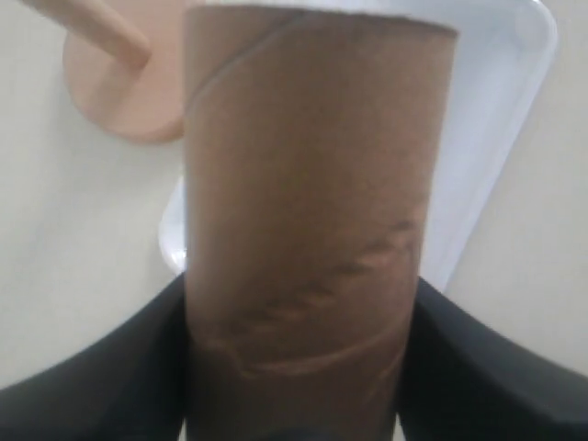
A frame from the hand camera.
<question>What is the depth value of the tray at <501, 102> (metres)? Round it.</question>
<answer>0.29</answer>
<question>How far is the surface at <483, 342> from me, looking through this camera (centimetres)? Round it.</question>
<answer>8</answer>
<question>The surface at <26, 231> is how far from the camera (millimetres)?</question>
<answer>374</answer>
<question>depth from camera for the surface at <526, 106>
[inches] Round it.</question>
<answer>11</answer>
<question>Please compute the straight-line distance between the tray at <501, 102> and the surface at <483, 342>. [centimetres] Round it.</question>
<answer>24</answer>
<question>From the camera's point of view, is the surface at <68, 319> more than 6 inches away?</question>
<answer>yes</answer>
